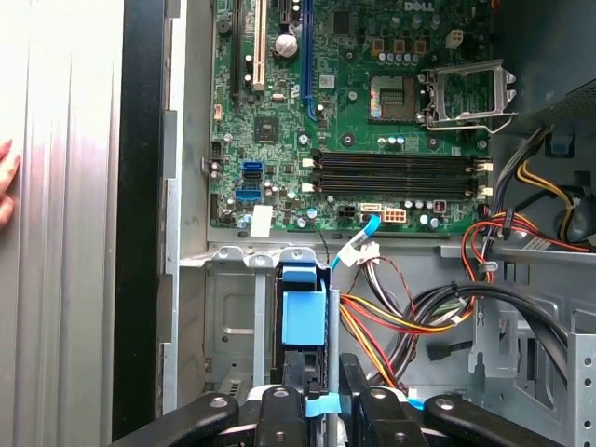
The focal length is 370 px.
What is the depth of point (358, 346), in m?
0.337
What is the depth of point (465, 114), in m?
0.312
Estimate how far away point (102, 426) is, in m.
0.337
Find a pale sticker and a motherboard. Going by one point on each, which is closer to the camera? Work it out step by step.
Pale sticker: at (264, 211), depth ≈ 26.6 cm
Motherboard: at (350, 104), depth ≈ 32.6 cm
Comparison: 26.6 < 32.6
Answer: pale sticker
